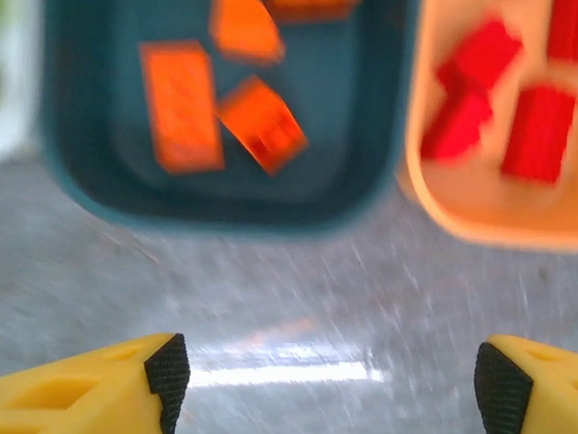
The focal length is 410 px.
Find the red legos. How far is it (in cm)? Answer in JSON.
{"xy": [539, 129], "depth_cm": 26.3}
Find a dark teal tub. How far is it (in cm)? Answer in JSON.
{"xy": [228, 212], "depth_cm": 21.7}
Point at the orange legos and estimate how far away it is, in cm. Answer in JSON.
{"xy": [181, 104], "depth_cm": 22.5}
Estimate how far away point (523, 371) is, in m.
0.073
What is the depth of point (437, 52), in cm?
26.3
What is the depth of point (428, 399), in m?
0.293
